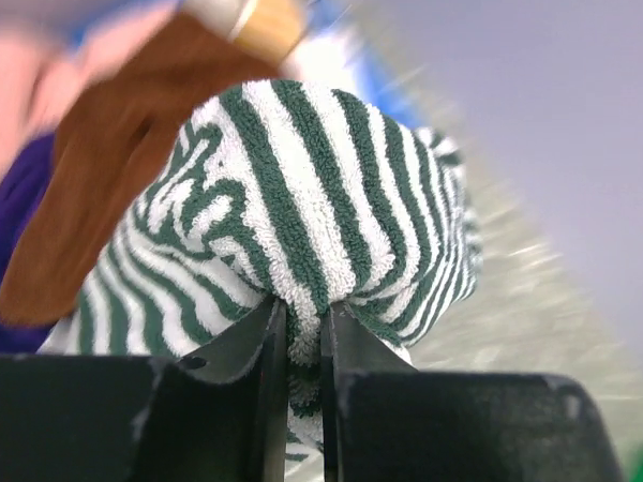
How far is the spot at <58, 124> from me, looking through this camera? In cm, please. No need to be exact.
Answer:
I'd say 25 cm.
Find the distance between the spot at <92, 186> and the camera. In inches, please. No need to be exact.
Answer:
Around 9 in.
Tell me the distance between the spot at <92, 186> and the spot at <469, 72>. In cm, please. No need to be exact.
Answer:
Somewhere around 45 cm.
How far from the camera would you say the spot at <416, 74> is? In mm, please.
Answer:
The depth is 559 mm.
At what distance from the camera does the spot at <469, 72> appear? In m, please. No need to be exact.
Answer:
Roughly 0.51 m.
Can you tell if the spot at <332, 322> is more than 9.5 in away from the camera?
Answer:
no
